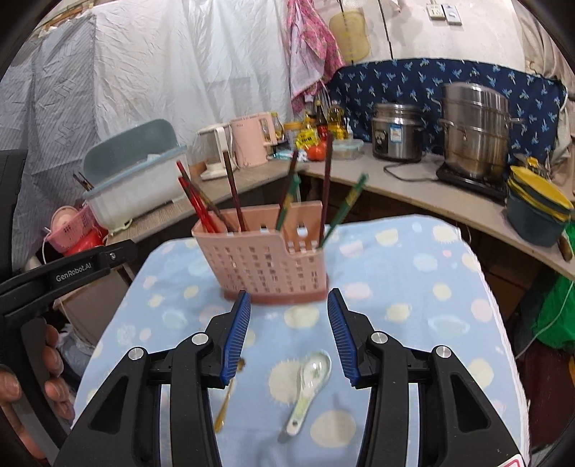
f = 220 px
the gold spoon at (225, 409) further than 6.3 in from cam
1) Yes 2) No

1) Yes

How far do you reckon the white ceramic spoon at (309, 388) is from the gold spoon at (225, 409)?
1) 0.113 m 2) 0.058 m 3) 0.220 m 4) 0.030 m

1) 0.113 m

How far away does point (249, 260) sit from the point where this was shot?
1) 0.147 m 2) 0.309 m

2) 0.309 m

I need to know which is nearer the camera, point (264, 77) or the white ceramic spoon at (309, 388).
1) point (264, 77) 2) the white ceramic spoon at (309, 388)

2) the white ceramic spoon at (309, 388)

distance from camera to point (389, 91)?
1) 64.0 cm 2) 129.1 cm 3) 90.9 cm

3) 90.9 cm

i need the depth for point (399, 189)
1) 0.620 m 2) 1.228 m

1) 0.620 m

